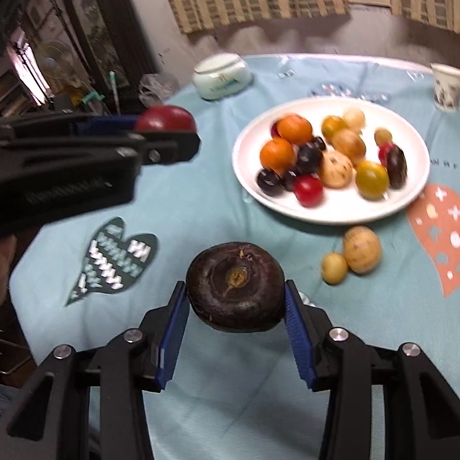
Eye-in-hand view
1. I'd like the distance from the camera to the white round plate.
It's 25.7cm away.
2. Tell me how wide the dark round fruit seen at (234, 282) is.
Roughly 4.4cm.
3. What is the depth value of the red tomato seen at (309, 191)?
About 25.4cm.
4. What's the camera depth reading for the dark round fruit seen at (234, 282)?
It's roughly 11.0cm from the lens.
